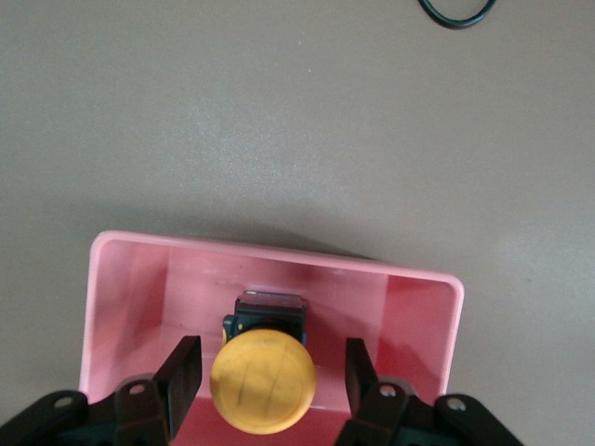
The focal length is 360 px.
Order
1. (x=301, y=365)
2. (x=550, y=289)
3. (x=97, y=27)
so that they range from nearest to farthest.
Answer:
(x=301, y=365) < (x=97, y=27) < (x=550, y=289)

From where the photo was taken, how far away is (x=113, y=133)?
0.198 m

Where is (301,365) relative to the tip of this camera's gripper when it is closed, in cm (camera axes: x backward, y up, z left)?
(3.4, 0.9, -1.1)

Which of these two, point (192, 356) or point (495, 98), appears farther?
point (495, 98)

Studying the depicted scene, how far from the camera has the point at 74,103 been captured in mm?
196

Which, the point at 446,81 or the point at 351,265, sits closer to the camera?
the point at 351,265

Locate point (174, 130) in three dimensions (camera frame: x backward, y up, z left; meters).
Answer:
(-0.200, 0.052, 0.070)

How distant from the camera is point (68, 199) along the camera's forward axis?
20.0 centimetres

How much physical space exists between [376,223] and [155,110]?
0.458ft

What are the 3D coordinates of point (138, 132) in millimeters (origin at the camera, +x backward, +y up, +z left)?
(-199, 51, 90)

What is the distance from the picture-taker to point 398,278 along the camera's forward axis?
197 mm

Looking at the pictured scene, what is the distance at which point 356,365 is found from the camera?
0.130 metres

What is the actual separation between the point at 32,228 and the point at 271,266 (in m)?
0.136

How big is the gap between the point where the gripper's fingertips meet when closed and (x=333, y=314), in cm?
5.6

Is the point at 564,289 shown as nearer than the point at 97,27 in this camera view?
No

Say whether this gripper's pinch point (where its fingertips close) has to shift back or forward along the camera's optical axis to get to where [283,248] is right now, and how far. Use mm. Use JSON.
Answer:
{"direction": "forward", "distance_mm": 44}

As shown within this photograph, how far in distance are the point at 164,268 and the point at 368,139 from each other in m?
0.135

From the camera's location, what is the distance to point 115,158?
199mm

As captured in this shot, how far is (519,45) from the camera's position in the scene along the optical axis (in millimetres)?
206

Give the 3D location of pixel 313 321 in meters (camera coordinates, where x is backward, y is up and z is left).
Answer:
(-0.210, -0.057, -0.008)

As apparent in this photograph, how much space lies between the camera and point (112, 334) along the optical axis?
0.149 meters

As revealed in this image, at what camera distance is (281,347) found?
13.1 centimetres

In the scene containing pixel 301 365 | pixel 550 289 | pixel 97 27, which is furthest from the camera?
pixel 550 289

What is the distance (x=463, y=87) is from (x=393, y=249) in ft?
0.333

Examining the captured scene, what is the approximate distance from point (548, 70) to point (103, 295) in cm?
26.0

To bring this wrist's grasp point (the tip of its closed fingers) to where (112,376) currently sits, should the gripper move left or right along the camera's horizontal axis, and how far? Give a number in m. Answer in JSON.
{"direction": "left", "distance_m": 0.070}

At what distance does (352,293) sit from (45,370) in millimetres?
184
